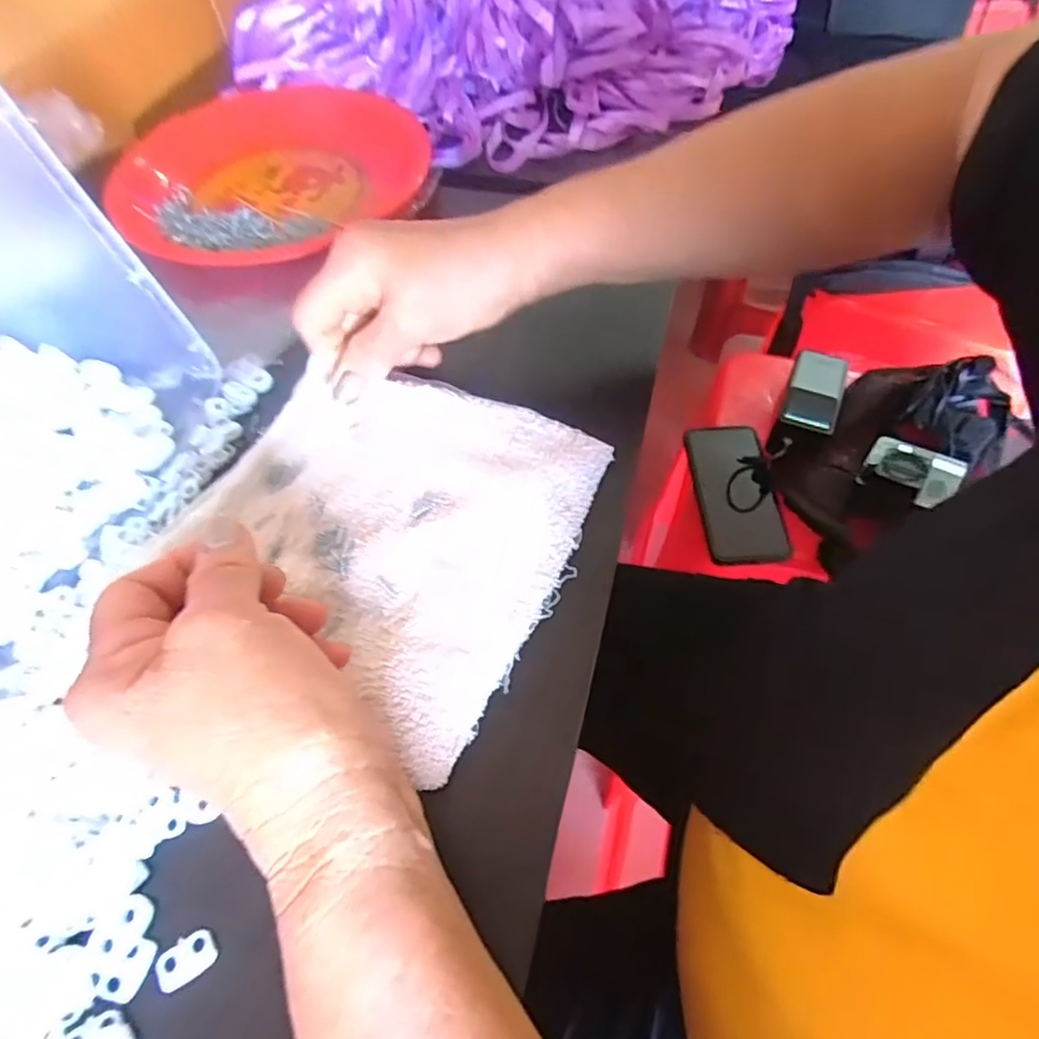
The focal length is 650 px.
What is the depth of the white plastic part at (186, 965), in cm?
22.9
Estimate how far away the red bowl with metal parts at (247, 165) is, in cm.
48.7
